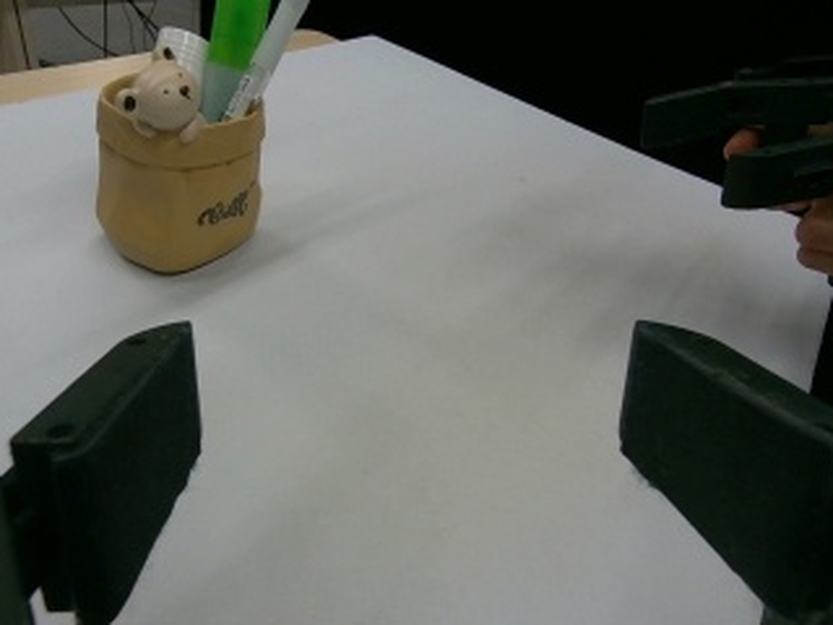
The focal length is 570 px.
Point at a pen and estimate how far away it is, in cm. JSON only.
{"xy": [235, 45], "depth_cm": 26.3}
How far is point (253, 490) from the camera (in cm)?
20.9
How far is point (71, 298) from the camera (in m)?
0.263
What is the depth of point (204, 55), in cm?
26.9
